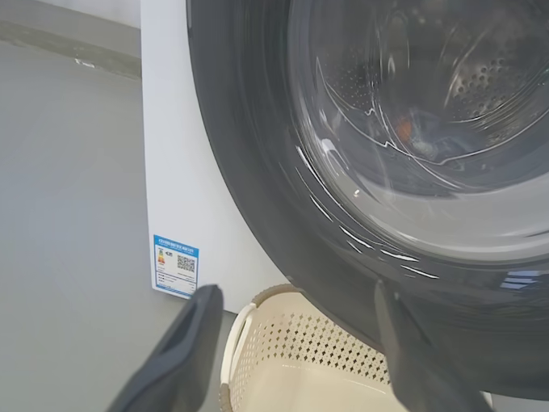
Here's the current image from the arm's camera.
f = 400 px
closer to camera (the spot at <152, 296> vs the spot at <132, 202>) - The spot at <152, 296>
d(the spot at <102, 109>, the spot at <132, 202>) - 319 millimetres
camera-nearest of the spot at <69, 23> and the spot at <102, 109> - The spot at <102, 109>
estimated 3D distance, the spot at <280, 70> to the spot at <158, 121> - 150 millimetres
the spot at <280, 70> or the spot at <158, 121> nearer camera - The spot at <280, 70>
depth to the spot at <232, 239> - 497 millimetres
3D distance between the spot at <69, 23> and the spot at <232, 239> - 971 millimetres
